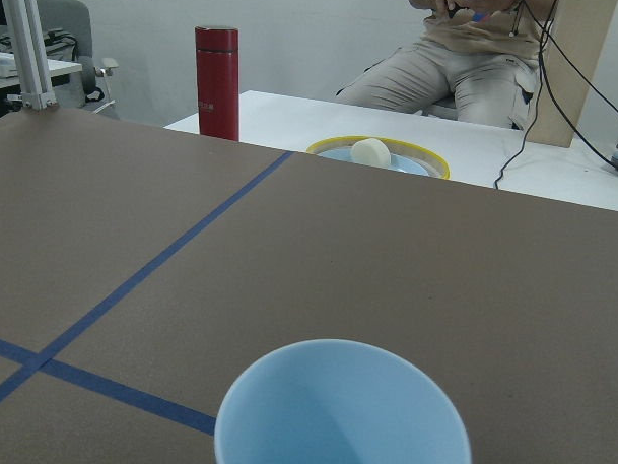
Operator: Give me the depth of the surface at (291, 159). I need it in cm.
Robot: 57.6
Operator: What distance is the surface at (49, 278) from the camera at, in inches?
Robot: 13.5
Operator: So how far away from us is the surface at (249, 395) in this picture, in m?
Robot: 0.164
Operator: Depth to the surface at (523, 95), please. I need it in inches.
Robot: 49.8
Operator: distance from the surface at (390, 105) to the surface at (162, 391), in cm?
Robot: 128.6
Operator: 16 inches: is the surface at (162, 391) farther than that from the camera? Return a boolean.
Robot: False
